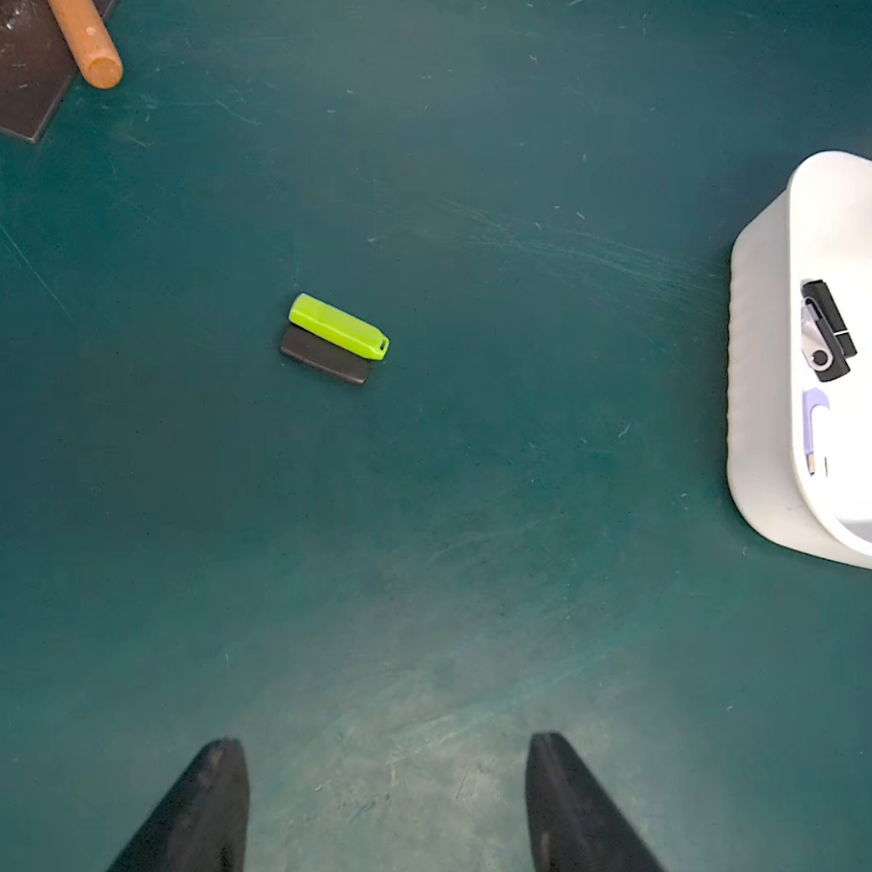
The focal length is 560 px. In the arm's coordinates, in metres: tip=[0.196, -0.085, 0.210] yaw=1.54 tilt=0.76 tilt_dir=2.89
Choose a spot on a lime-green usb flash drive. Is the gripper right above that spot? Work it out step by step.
Lime-green usb flash drive: at (313, 315)
Where the gripper would land: (311, 623)
Offset right in the picture ≈ -0.005 m
Offset up in the picture ≈ 0.150 m
Picture right, in the arm's axes = (cos(yaw), sin(yaw)) = (cos(1.54), sin(1.54)) = (0.031, 1.000)
Picture up, in the arm's axes = (-sin(yaw), cos(yaw)) = (-1.000, 0.031)
Move = offset right * picture right + offset up * picture up = -0.005 * (0.031, 1.000) + 0.150 * (-1.000, 0.031) = (-0.150, 0.000) m
Goal = tip + move = (0.196, -0.085) + (-0.150, 0.000) = (0.046, -0.085) m
Distance to move = sqrt((-0.150)^2 + 0.000^2) = 0.150 m
Lined up (within 0.02 m)? 0.150 >= 0.02, so no
